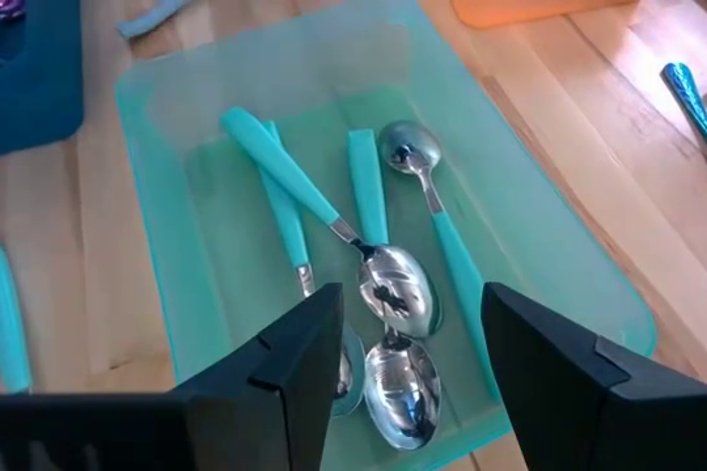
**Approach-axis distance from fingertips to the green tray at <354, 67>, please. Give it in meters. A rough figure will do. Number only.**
0.24

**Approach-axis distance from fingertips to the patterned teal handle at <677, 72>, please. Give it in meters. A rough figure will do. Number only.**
0.25

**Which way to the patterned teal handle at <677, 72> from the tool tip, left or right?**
right

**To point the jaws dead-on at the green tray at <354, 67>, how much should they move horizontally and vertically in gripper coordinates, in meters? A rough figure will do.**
left 0.03 and up 0.06

